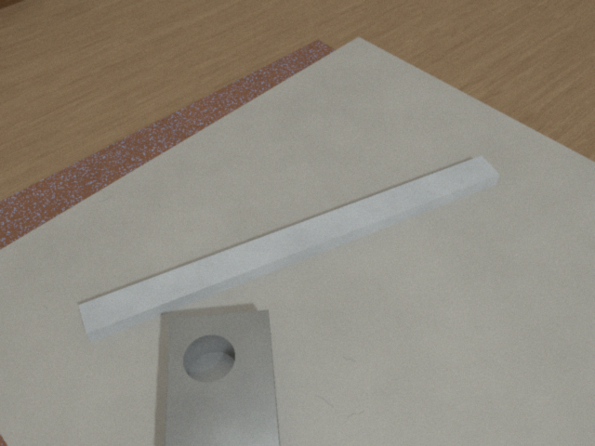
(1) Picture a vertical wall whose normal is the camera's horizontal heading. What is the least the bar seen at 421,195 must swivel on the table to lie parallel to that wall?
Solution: 25°
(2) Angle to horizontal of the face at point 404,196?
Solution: 0°
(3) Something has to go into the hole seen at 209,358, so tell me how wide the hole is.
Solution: 1.1 inches
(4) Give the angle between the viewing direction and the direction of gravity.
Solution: 40°
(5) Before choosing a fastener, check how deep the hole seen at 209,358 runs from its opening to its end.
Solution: 0.8 inches
